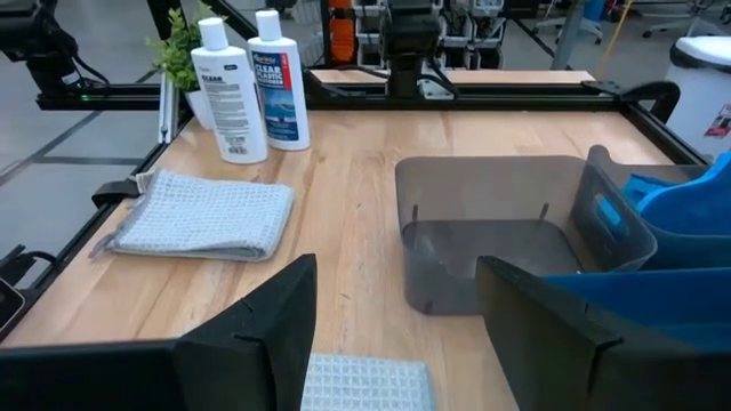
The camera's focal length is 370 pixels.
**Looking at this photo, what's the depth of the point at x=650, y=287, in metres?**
I'd estimate 0.273 m.

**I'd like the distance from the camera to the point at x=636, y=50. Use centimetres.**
Maybe 309.2 cm.

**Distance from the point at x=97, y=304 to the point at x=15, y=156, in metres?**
About 2.447 m, straight-line.

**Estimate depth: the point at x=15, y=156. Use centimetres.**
Around 204.6 cm.

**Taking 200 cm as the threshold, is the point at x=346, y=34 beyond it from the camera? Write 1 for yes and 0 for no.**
1

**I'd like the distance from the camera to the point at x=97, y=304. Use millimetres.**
339 mm.

